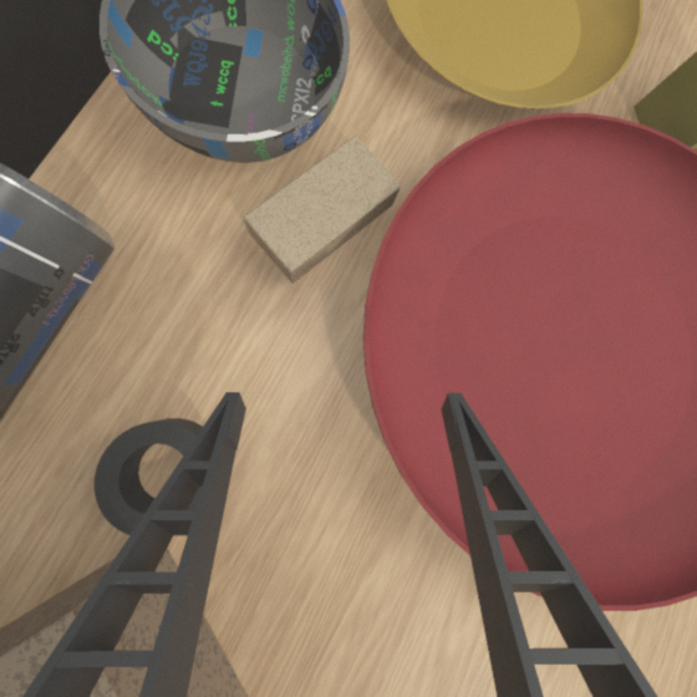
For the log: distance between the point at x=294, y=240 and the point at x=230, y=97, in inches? 4.1
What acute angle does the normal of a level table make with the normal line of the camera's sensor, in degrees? 9
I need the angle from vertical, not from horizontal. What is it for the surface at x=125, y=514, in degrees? 89
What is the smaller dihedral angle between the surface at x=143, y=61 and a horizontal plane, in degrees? 60
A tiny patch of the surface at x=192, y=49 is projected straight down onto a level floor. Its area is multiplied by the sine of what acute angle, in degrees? 89
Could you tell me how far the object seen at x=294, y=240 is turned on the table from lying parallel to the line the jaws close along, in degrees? 41
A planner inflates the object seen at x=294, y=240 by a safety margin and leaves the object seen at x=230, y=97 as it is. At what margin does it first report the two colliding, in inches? 0.5
